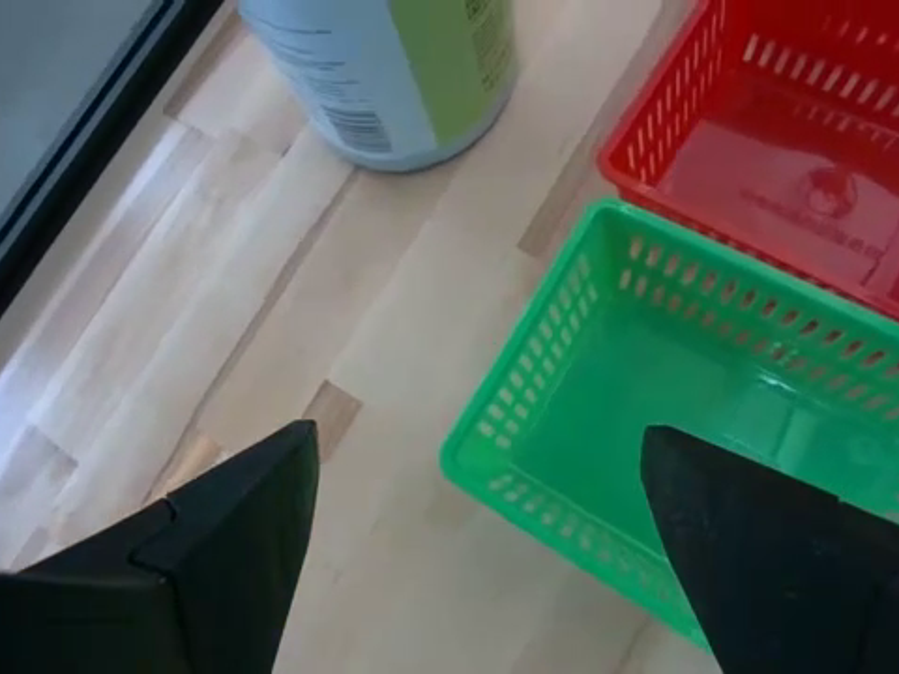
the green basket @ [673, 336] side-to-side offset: 9.1 centimeters right.
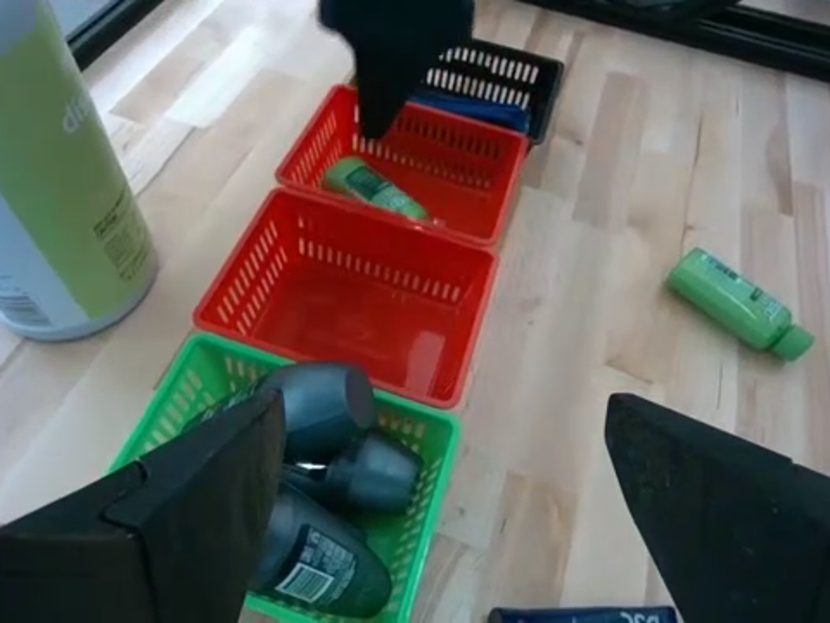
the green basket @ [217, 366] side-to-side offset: 11.2 centimeters left.
